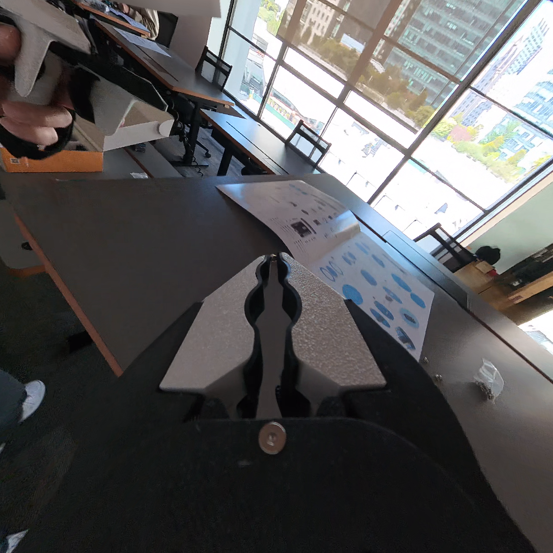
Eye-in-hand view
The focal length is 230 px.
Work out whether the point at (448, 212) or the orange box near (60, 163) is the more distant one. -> the point at (448, 212)
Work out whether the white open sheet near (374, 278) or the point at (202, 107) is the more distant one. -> the point at (202, 107)
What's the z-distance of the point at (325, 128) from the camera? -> approx. 350.2 centimeters
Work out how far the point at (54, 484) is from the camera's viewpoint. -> approx. 83.4 centimeters
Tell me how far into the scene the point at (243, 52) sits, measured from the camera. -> approx. 383.0 centimeters
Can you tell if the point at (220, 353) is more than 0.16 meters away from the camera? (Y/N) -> N
